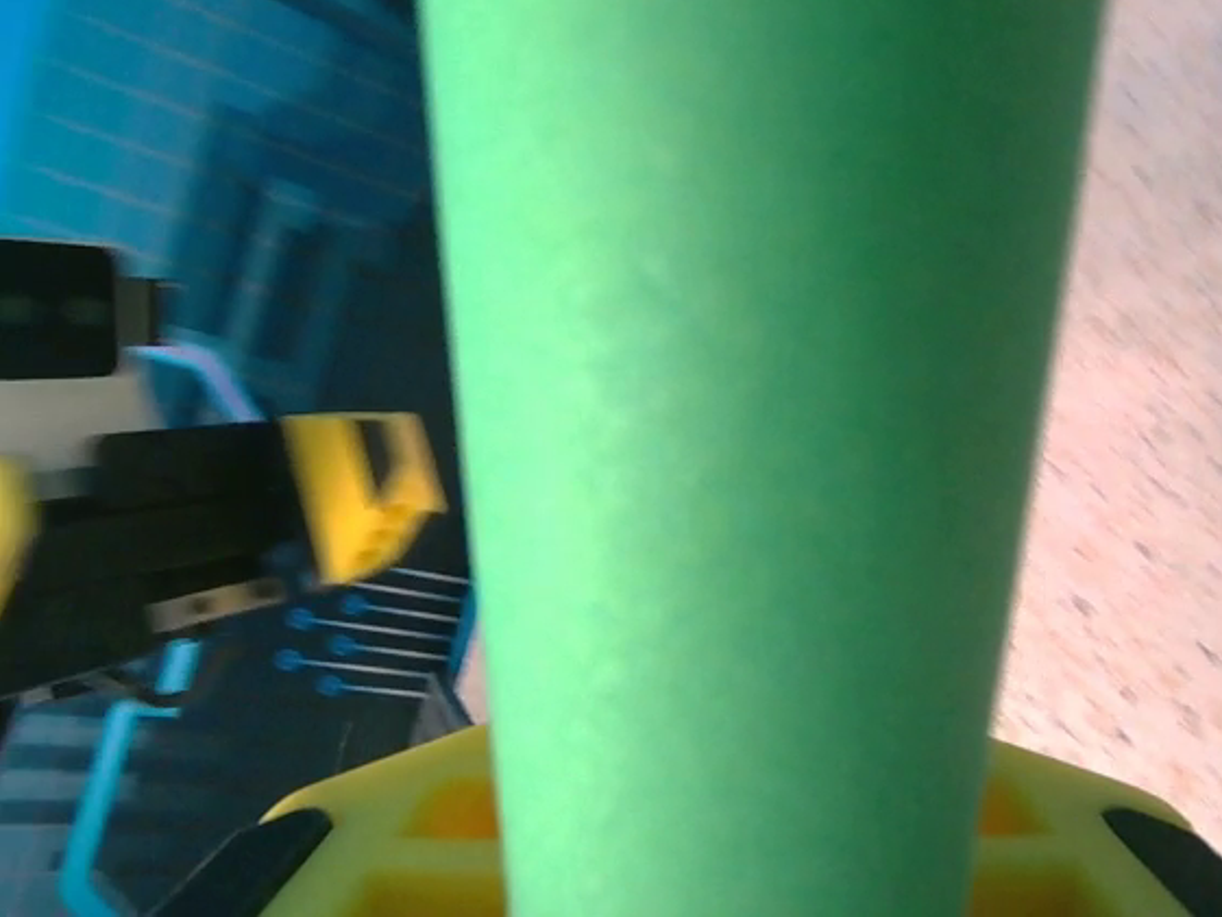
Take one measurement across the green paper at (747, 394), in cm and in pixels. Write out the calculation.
True size ≈ 3.3 cm
Endpoints: (460, 394), (1040, 394)
Apparent size = 1040 − 460 = 580 px
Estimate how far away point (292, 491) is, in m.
0.28
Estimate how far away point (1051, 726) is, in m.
0.26
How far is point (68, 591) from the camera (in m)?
0.23
